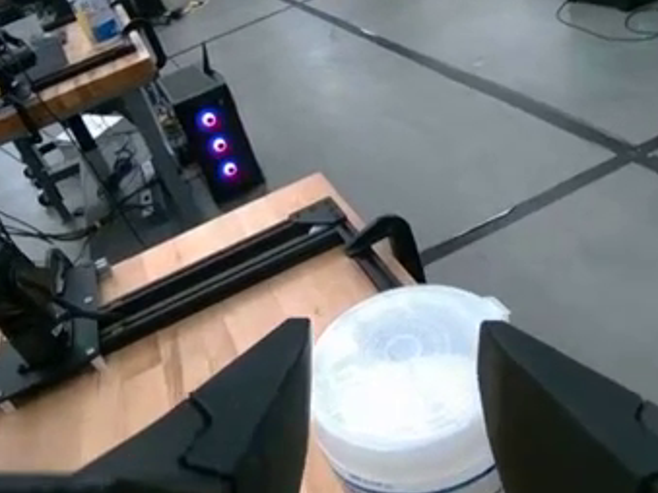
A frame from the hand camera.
- Estimate the camera's range to point [214, 125]. Roughly is fine.
- The depth is 9 ft.
- Do you think point [591, 360] or point [45, 39] is closer to the camera?
- Point [591, 360] is closer.
- Point [497, 243] or point [420, 334]: which one is nearer the camera?
- That would be point [420, 334].
- Tell me if point [212, 352] is farther away than point [592, 47]. Answer yes or no.
- no
- Give an estimate of the distance between point [212, 352] and point [592, 47]. Roughly is fine.
- That's roughly 10 ft.
